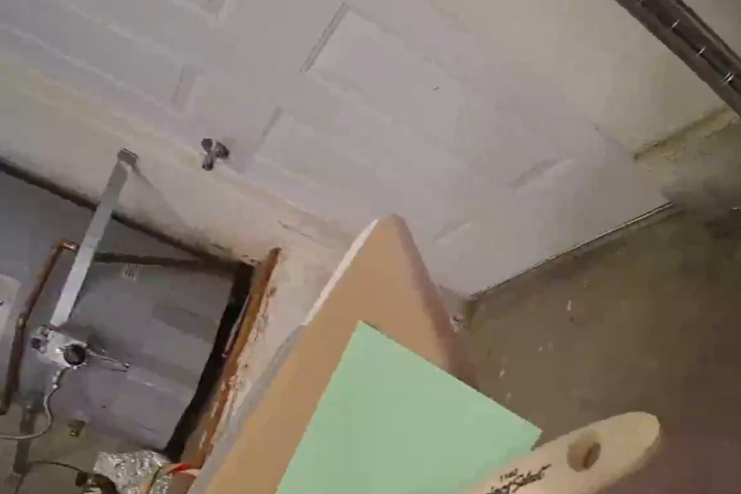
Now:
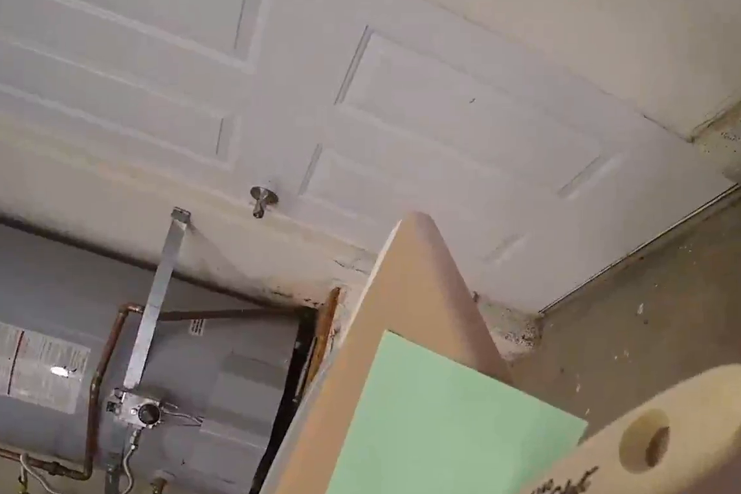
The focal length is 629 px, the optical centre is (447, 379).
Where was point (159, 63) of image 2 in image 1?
[129, 6]
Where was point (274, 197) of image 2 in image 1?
[225, 151]
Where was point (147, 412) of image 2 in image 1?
[72, 353]
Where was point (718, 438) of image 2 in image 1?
[632, 455]
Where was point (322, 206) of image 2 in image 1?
[273, 167]
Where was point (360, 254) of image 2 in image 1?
[307, 219]
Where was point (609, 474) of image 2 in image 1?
[559, 470]
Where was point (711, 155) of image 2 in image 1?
[652, 172]
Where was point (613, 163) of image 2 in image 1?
[561, 167]
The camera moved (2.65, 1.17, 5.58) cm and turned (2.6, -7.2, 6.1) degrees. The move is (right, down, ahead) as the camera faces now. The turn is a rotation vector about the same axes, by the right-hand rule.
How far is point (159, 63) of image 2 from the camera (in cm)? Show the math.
Same point in image 1: (129, 6)
Lens distortion: too large to triangulate
Depth ≈ 117.1 cm
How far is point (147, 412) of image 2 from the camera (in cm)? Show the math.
Same point in image 1: (72, 353)
Lens distortion: too large to triangulate
Depth ≈ 158.7 cm
